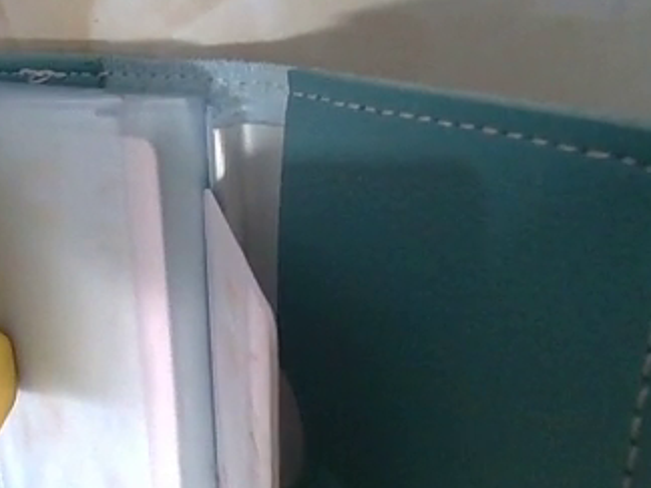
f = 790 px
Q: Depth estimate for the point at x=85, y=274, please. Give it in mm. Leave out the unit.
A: 128
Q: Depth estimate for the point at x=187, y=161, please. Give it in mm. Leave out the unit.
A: 116
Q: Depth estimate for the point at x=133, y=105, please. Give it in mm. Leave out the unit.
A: 116
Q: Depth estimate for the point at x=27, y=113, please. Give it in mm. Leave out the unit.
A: 127
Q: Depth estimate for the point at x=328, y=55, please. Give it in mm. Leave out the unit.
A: 110
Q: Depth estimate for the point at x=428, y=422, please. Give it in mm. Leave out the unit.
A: 99
